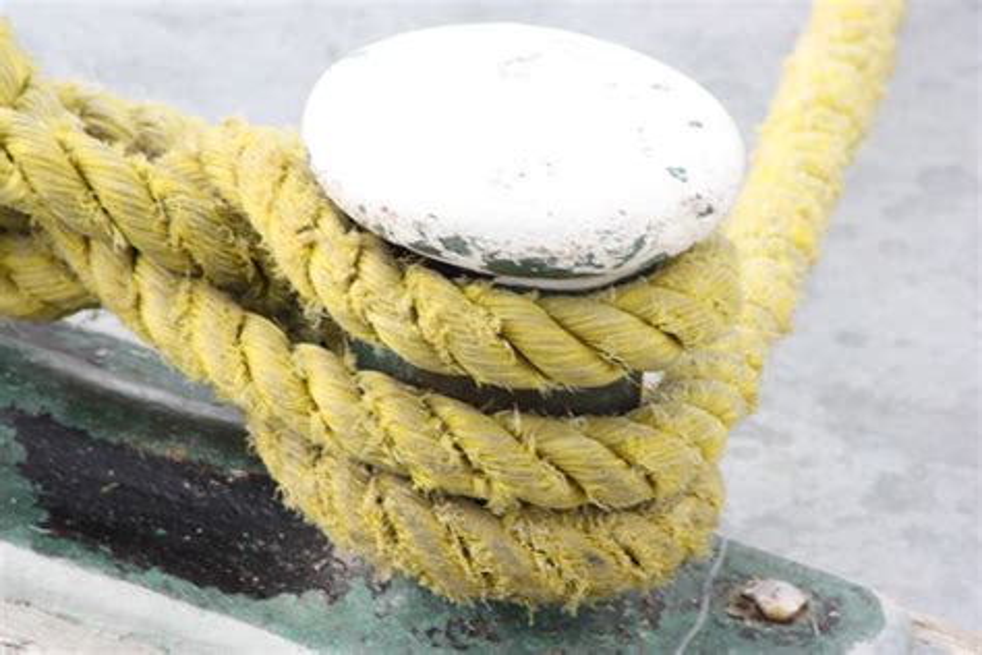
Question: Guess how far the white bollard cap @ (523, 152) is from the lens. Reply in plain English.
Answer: The range from the camera to the white bollard cap @ (523, 152) is 915 mm.

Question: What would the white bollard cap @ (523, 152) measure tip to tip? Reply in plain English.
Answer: The longest side of the white bollard cap @ (523, 152) is approximately 150 mm.

